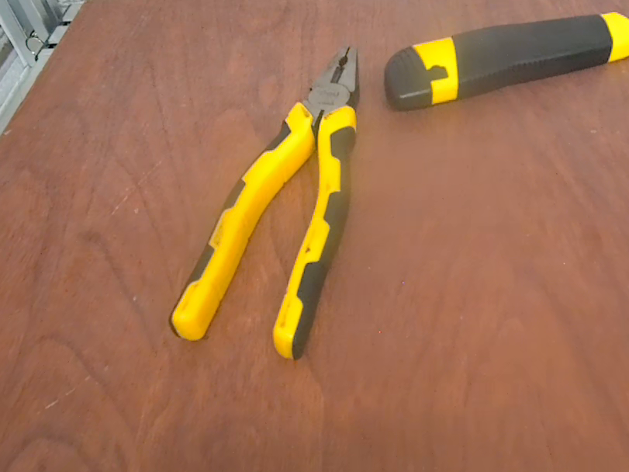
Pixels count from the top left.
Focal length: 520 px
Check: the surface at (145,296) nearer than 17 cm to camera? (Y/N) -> N
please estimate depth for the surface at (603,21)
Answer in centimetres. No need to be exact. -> 28 cm
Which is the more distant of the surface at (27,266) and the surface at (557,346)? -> the surface at (27,266)
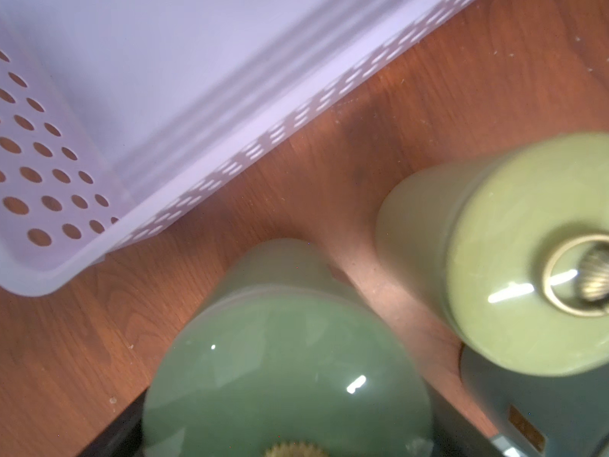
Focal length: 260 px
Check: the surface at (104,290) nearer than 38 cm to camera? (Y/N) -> Y
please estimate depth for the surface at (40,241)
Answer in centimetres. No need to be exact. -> 10 cm
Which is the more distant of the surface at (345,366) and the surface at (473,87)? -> the surface at (473,87)
